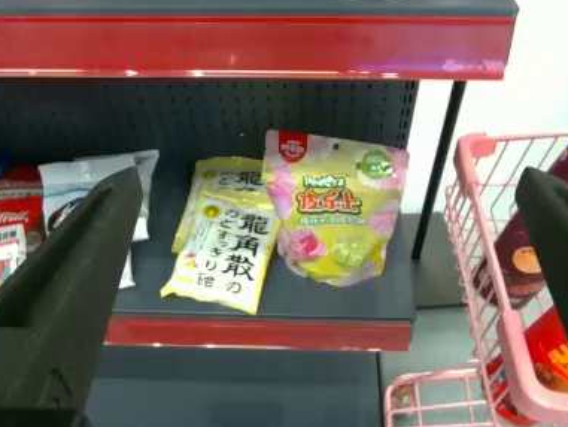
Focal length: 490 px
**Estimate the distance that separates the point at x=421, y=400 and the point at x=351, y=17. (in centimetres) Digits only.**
89.4

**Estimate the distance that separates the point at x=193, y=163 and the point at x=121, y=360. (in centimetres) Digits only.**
46.8

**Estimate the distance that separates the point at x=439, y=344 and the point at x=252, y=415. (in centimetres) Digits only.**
49.2

